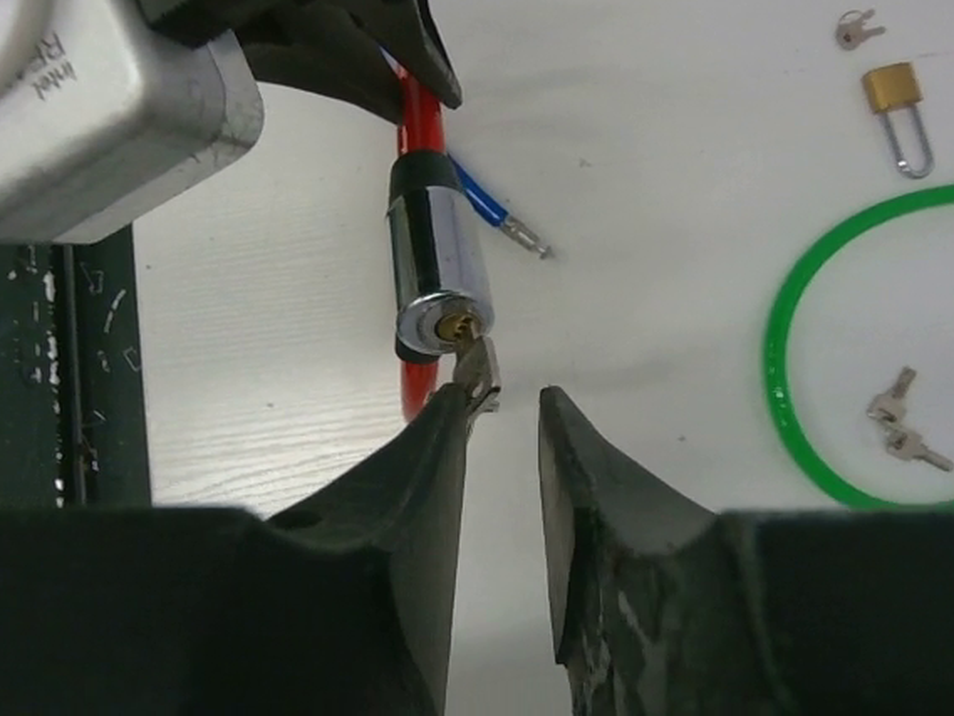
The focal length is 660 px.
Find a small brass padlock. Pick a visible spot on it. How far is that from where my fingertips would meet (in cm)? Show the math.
Where the fingertips would meet: pixel (502, 403), depth ≈ 14.9 cm
Small brass padlock: pixel (892, 88), depth ≈ 40.7 cm
Ahead = object depth − fingertip depth = 40.7 − 14.9 = 25.8 cm
Right of the fingertips ≈ 24.3 cm
Down from the fingertips ≈ -16.5 cm
Distance = √(ahead² + right² + down²) = √(25.8² + 24.3² + (-16.5)²) = 39.1 cm
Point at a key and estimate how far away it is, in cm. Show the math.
Location: (907, 446)
Edge pixels: (888, 436), (953, 468)
Size in pixels = √((953 − 888)² + (468 − 436)²) = 72 px
Physical size ≈ 4.3 cm
Depth = focal length × physical size / size in pixels = 660 × 4.3 / 72 = 39.4 cm
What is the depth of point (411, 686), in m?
0.075
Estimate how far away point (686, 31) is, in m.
0.415
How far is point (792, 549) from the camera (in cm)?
3.3
